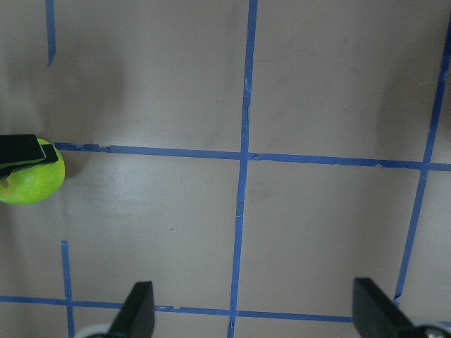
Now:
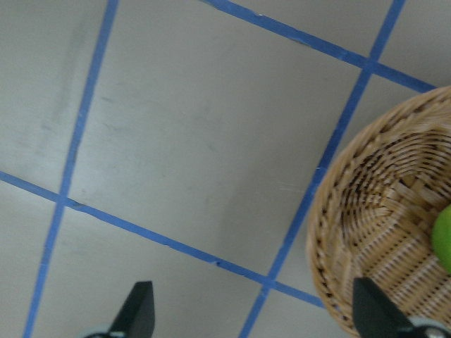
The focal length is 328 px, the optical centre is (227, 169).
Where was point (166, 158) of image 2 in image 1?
[321, 91]
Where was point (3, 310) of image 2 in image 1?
[211, 269]
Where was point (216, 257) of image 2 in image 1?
[378, 159]
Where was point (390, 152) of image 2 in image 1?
out of view
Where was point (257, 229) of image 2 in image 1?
[406, 125]
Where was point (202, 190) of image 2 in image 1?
[356, 108]
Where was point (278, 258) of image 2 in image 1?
[428, 142]
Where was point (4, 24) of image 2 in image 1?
[169, 28]
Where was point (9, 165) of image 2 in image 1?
[195, 142]
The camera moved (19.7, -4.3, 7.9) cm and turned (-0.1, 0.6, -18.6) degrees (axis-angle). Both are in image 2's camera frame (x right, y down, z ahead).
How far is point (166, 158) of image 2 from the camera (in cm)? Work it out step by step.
Same point in image 1: (321, 91)
Lens distortion: small
Corrected for the turn = (321, 91) rotated by (0.1, -0.6, 18.6) degrees = (337, 124)
Parallax in x = 337 - 166 = 171 px
Pixels from centre = 337 - 227 = 110 px
Depth = (focal length * move right - pixels from centre * move ahead) / parallax = (328 * 19.7 - 110 * 7.9) / 171 = (6461.6 - 869) / 171 = 5592.6 / 171 = 32.7 cm
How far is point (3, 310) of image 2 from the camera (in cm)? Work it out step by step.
Same point in image 1: (211, 269)
Lens distortion: small
Corrected for the turn = (211, 269) rotated by (0.1, -0.6, 18.6) degrees = (177, 258)
Parallax in x = 177 - 3 = 174 px
Pixels from centre = 177 - 227 = -50 px
Depth = (focal length * move right - pixels from centre * move ahead) / parallax = (328 * 19.7 - (-50) * 7.9) / 174 = (6461.6 - (-395)) / 174 = 6856.6 / 174 = 39.4 cm
